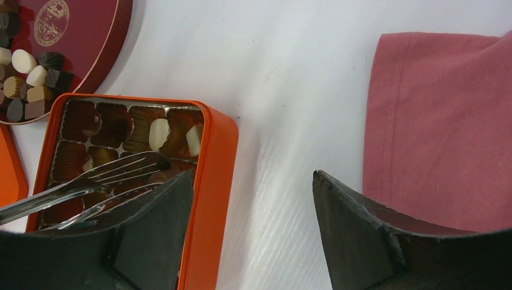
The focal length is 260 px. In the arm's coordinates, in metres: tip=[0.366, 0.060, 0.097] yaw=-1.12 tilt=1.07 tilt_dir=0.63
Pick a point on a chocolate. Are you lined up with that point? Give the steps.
Chocolate: pixel (50, 60)
Where the gripper would land, going straight down: (284, 179)
Gap right in the picture ~ -0.299 m
Gap up in the picture ~ 0.155 m
Picture right, in the arm's axes = (cos(yaw), sin(yaw)) = (cos(-1.12), sin(-1.12)) = (0.436, -0.900)
Picture up, in the arm's axes = (-sin(yaw), cos(yaw)) = (0.900, 0.436)
Move = gap right * picture right + gap up * picture up = -0.299 * (0.436, -0.900) + 0.155 * (0.900, 0.436) = (0.009, 0.337) m
Goal = tip + move = (0.366, 0.060) + (0.009, 0.337) = (0.375, 0.397) m
Length of the move = sqrt(0.009**2 + 0.337**2) = 0.337 m
Lined up (within 0.02 m)? 0.337 >= 0.02, so no
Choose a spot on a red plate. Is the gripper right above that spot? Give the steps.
Red plate: pixel (77, 28)
Where the gripper would land, going straight down: (284, 179)
Gap right in the picture ~ -0.273 m
Gap up in the picture ~ 0.201 m
Picture right, in the arm's axes = (cos(yaw), sin(yaw)) = (cos(-1.12), sin(-1.12)) = (0.436, -0.900)
Picture up, in the arm's axes = (-sin(yaw), cos(yaw)) = (0.900, 0.436)
Move = gap right * picture right + gap up * picture up = -0.273 * (0.436, -0.900) + 0.201 * (0.900, 0.436) = (0.062, 0.333) m
Goal = tip + move = (0.366, 0.060) + (0.062, 0.333) = (0.428, 0.393) m
Length of the move = sqrt(0.062**2 + 0.333**2) = 0.339 m
Lined up (within 0.02 m)? 0.339 >= 0.02, so no
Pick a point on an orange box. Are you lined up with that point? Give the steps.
Orange box: pixel (215, 161)
Where the gripper would land, going straight down: (284, 179)
Gap right in the picture ~ -0.049 m
Gap up in the picture ~ 0.014 m
Picture right, in the arm's axes = (cos(yaw), sin(yaw)) = (cos(-1.12), sin(-1.12)) = (0.436, -0.900)
Picture up, in the arm's axes = (-sin(yaw), cos(yaw)) = (0.900, 0.436)
Move = gap right * picture right + gap up * picture up = -0.049 * (0.436, -0.900) + 0.014 * (0.900, 0.436) = (-0.009, 0.050) m
Goal = tip + move = (0.366, 0.060) + (-0.009, 0.050) = (0.357, 0.110) m
Length of the move = sqrt((-0.009)**2 + 0.050**2) = 0.051 m
Lined up (within 0.02 m)? 0.051 >= 0.02, so no
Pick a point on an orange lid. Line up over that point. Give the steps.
Orange lid: pixel (13, 180)
Where the gripper would land, going straight down: (284, 179)
Gap right in the picture ~ -0.371 m
Gap up in the picture ~ 0.002 m
Picture right, in the arm's axes = (cos(yaw), sin(yaw)) = (cos(-1.12), sin(-1.12)) = (0.436, -0.900)
Picture up, in the arm's axes = (-sin(yaw), cos(yaw)) = (0.900, 0.436)
Move = gap right * picture right + gap up * picture up = -0.371 * (0.436, -0.900) + 0.002 * (0.900, 0.436) = (-0.160, 0.335) m
Goal = tip + move = (0.366, 0.060) + (-0.160, 0.335) = (0.206, 0.395) m
Length of the move = sqrt((-0.160)**2 + 0.335**2) = 0.371 m
Lined up before the move (within 0.02 m)? 0.371 >= 0.02, so no
